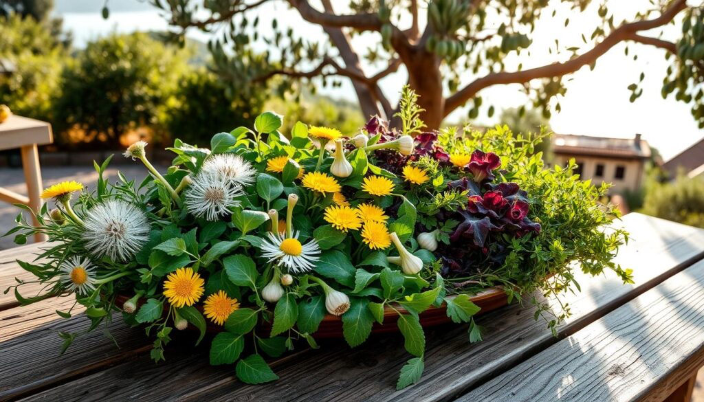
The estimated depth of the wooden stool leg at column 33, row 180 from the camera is 2.86 m.
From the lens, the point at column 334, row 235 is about 1.16 m away.
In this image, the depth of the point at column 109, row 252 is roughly 1.13 m.
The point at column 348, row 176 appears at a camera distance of 1.26 m.
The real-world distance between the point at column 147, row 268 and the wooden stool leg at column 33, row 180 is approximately 1.98 m.
